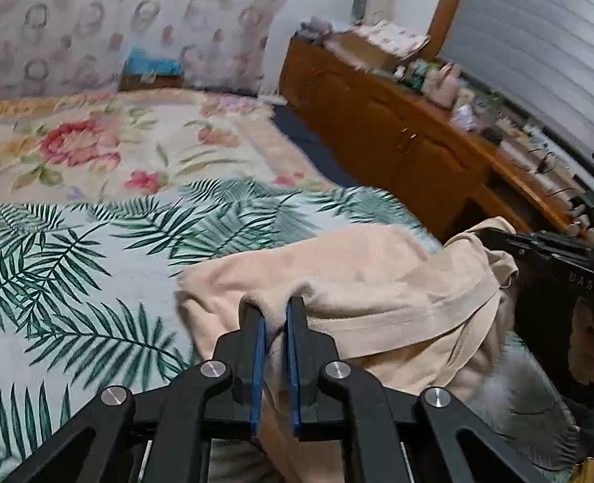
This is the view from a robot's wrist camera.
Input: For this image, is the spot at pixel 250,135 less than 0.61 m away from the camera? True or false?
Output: False
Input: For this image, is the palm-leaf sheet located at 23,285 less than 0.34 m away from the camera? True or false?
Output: True
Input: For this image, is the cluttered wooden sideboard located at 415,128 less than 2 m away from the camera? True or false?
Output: True
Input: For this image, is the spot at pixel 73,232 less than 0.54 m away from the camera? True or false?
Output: True
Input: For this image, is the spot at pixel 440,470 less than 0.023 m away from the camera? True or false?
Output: False
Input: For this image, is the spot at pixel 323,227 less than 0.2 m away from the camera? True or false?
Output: False
